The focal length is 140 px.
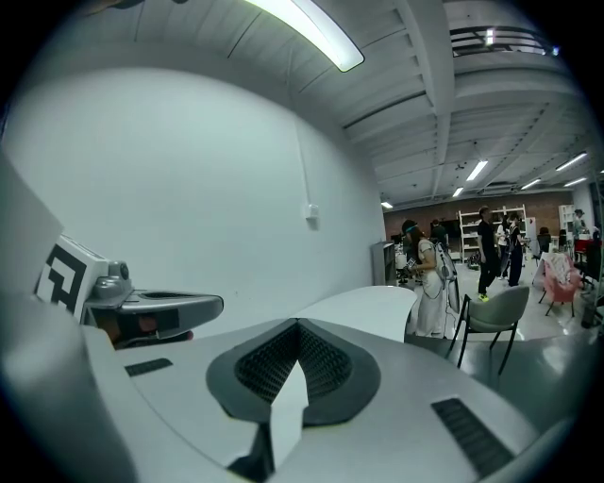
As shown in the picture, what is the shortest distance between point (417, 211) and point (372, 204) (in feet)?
13.112

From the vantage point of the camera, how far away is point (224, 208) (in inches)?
21.50

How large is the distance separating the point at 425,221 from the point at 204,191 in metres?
5.960

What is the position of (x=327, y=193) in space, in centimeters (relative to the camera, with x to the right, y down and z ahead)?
(22.7, -42.0, 106.4)

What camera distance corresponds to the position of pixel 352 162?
150.1cm

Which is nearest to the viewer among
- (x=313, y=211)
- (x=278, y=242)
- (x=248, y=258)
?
(x=248, y=258)

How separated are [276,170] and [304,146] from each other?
392mm

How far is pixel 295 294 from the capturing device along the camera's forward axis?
0.779 meters

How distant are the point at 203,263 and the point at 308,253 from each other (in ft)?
1.860

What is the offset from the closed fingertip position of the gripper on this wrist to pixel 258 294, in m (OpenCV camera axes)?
(-0.178, 0.162, 0.519)

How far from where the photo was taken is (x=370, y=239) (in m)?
1.646

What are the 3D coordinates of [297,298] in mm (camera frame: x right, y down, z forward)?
(-5, 288, 786)

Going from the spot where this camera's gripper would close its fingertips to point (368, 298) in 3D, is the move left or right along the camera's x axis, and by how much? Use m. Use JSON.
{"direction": "right", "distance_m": 0.446}

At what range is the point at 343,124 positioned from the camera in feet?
4.641

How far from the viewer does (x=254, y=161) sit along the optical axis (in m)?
0.646

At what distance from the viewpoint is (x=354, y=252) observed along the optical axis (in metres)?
1.298

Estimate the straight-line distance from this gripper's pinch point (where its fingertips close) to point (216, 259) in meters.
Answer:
0.517

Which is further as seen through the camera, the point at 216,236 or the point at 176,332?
the point at 216,236

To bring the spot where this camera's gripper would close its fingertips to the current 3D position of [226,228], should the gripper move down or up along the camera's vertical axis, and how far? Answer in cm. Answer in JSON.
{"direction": "up", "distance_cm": 13.1}

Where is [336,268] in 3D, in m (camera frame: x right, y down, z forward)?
(0.289, 0.158, 1.072)

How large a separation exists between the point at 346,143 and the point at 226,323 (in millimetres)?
2036

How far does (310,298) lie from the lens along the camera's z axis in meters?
0.854

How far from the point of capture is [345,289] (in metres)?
1.158

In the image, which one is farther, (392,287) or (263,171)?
(392,287)

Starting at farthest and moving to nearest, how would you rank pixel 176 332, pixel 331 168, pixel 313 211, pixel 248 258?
pixel 331 168, pixel 313 211, pixel 248 258, pixel 176 332

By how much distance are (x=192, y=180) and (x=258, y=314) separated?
2.084ft

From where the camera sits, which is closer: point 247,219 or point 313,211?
point 247,219
